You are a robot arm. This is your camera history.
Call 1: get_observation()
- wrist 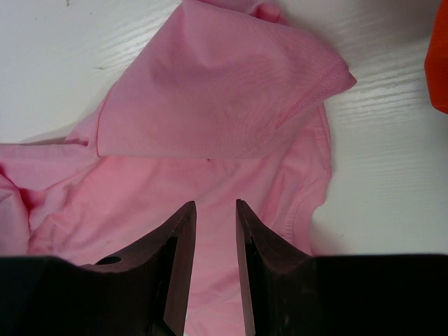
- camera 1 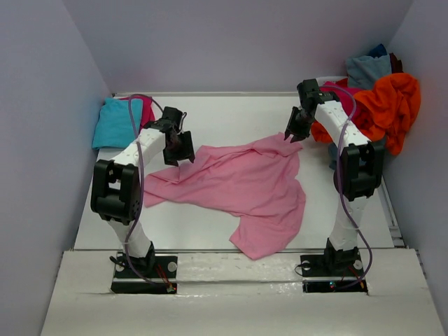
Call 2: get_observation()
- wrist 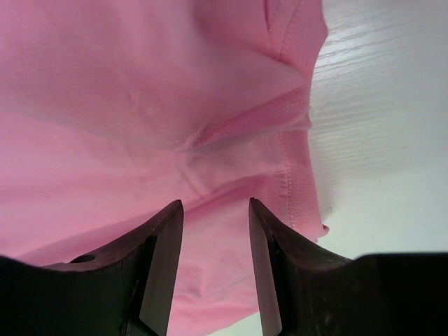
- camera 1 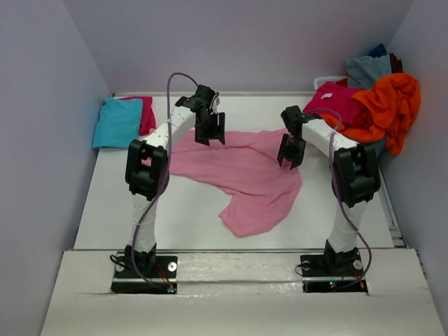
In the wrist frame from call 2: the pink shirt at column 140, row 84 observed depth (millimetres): 133
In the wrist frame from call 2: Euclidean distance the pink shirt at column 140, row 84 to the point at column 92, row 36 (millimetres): 27
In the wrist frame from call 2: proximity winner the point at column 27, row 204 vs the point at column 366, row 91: point at column 366, row 91
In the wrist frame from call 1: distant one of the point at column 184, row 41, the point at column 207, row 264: point at column 207, row 264
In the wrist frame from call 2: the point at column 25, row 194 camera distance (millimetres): 189
